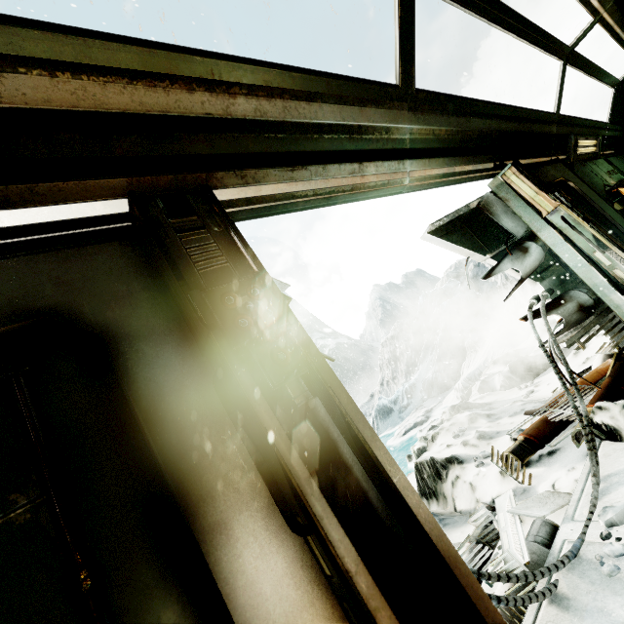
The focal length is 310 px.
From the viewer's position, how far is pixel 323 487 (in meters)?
0.87

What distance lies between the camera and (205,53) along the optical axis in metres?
1.29

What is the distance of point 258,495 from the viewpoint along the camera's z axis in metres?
0.92

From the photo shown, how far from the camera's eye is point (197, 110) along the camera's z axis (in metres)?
1.32

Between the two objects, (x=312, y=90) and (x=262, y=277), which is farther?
(x=312, y=90)

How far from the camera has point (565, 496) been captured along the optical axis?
8.79 feet

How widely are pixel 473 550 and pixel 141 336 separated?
3.29 metres

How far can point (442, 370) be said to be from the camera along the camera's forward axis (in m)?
16.3

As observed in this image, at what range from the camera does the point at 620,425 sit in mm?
2826

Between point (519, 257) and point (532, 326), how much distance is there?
0.80 m

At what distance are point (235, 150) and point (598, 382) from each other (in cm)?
541

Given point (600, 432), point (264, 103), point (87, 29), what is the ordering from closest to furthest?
point (87, 29) → point (264, 103) → point (600, 432)

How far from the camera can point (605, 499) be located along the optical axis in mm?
2334

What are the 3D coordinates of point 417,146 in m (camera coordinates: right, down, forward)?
(0.80, -1.25, 2.36)

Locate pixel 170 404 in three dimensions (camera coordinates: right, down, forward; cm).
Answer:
(-43, 28, 96)

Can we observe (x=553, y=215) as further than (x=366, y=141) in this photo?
Yes

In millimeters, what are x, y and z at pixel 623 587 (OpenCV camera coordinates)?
(1729, 1529, 1731)

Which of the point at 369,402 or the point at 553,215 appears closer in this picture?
the point at 553,215

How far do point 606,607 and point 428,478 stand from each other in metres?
3.66

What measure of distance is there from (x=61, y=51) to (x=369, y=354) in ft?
173

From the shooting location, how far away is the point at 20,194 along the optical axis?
3.35 feet

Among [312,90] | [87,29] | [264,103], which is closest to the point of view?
[87,29]

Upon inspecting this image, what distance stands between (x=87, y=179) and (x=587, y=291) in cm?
454
